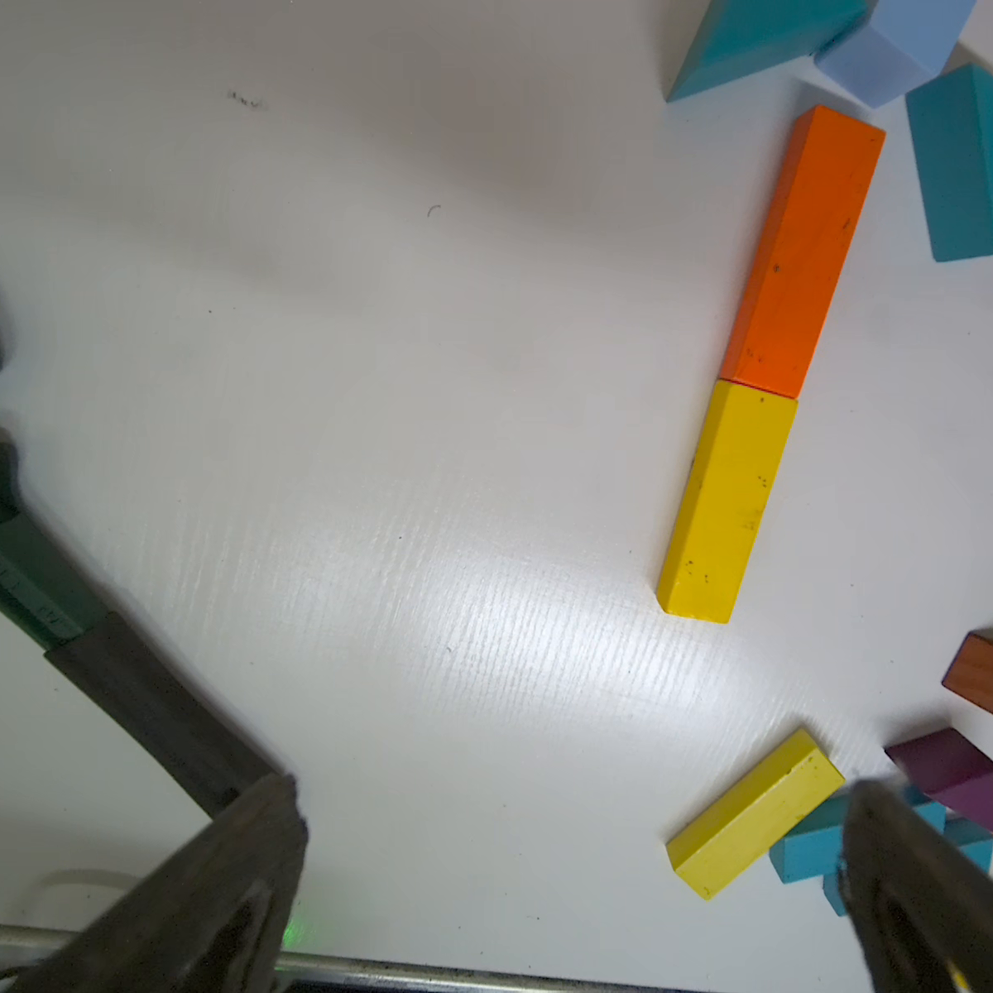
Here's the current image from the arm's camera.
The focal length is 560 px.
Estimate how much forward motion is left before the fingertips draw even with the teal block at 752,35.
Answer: I'd say 5.5 in.
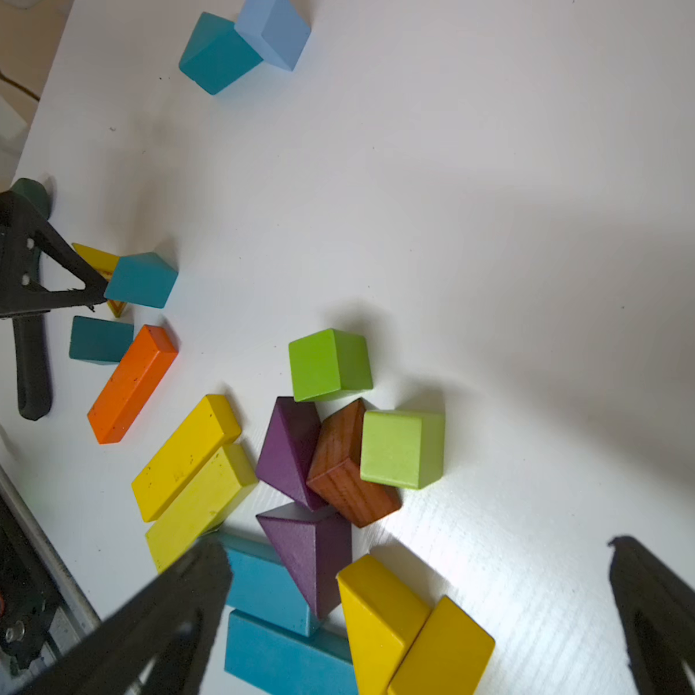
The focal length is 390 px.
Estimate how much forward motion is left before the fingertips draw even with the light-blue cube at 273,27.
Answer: I'd say 9.3 in.
